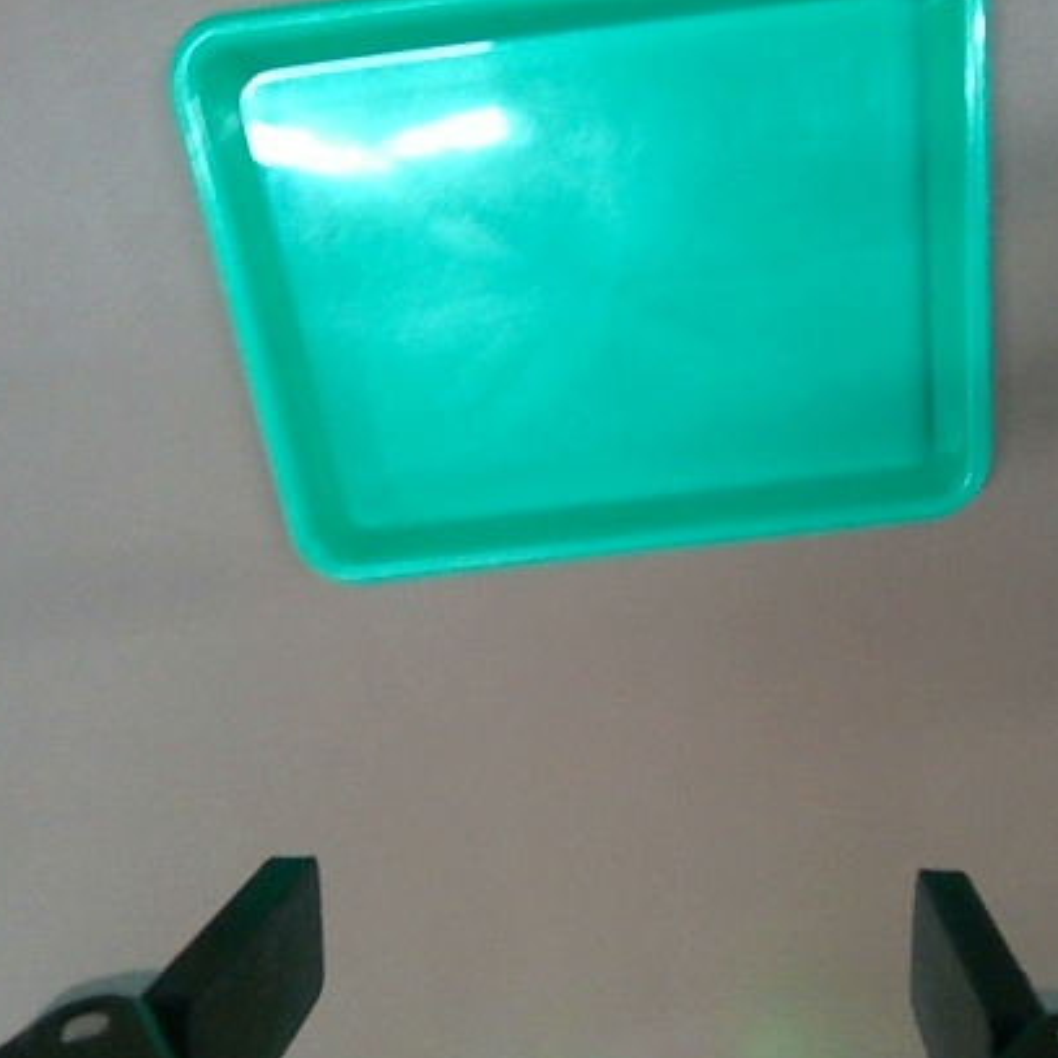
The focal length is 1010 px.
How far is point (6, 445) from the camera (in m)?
0.49
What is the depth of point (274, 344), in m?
0.46
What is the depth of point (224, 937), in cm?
12.4
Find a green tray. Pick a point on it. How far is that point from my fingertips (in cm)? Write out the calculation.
Where the fingertips would meet: at (618, 927), depth ≈ 16.4 cm
Green tray: at (606, 256), depth ≈ 46.1 cm
Forward = object depth - fingertip depth = 46.1 - 16.4 = 29.7 cm
Right of the fingertips ≈ -2.4 cm
Down from the fingertips ≈ -19.5 cm
Straight-line distance = √(forward² + right² + down²) = √(29.7² + (-2.4)² + (-19.5)²) = 35.6 cm
